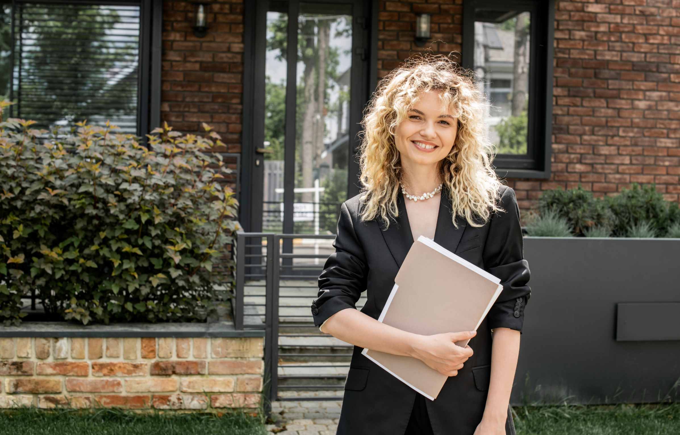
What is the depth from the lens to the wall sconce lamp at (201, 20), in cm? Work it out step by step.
Edge pixels: (204, 3), (198, 37)
Actual size across the view: about 28.7 cm
Size in the image = sqrt((204 - 198)^2 + (37 - 3)^2) = 35 px
Focal length: about 700 px
Distance = focal length * actual size / size in the image = 700 * 28.7 / 35 = 574.0 cm
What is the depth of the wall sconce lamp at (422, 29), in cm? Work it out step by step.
Edge pixels: (423, 13), (422, 44)
Actual size across the view: about 27.8 cm
Size in the image = sqrt((423 - 422)^2 + (44 - 13)^2) = 31 px
Distance = focal length * actual size / size in the image = 700 * 27.8 / 31 = 627.7 cm
